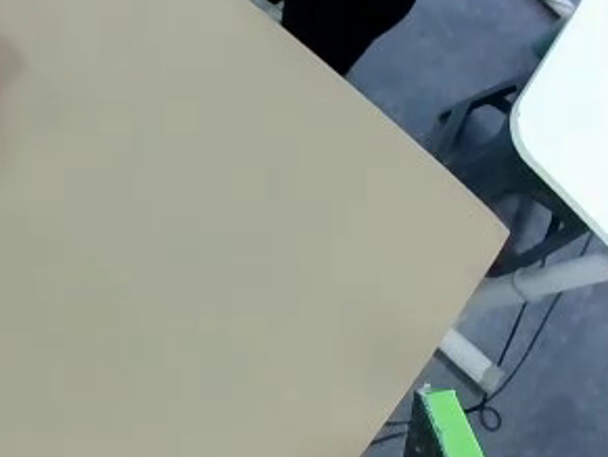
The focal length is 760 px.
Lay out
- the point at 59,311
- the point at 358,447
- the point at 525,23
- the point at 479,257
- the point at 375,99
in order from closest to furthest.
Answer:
the point at 59,311 < the point at 358,447 < the point at 479,257 < the point at 375,99 < the point at 525,23

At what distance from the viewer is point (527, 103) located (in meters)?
0.812

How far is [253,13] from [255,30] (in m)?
0.019

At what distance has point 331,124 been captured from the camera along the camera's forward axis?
2.372 ft

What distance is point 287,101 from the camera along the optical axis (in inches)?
28.10

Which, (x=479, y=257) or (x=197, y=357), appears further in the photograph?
(x=479, y=257)

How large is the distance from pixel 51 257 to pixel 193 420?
186 millimetres

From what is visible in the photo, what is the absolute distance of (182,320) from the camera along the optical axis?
64.2 centimetres

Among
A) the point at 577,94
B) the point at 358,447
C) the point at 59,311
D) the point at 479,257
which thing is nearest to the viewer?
the point at 59,311

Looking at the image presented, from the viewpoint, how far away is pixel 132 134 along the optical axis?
0.662m

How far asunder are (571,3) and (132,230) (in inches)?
70.97

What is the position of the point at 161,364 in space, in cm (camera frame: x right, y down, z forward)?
(-11.9, 11.6, 62.9)

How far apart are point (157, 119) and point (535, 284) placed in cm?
77.0

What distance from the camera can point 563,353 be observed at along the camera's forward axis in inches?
71.46

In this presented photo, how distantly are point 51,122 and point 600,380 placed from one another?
1.632m

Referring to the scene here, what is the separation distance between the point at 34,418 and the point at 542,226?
1.413 metres

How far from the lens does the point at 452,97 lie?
1847mm

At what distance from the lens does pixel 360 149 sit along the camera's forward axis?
727 millimetres

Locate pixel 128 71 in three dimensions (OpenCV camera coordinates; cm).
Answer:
(-15.9, -14.5, 67.2)

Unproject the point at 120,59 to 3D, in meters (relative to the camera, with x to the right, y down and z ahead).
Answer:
(-0.167, -0.157, 0.672)

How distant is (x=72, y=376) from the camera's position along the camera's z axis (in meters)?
0.603

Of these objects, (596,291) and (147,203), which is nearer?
(147,203)

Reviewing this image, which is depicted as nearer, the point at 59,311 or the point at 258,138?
the point at 59,311
